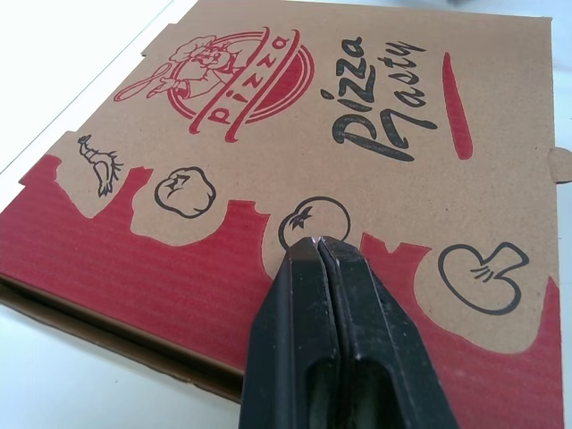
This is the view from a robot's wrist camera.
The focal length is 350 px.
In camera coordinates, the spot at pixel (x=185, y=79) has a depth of 0.162 metres.
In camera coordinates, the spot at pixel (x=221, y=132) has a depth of 0.137 metres.
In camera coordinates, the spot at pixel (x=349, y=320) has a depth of 0.061 metres.
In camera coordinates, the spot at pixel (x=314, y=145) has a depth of 0.128 metres.
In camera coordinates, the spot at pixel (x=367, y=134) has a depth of 0.127 metres.
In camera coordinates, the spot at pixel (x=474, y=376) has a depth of 0.081 metres.
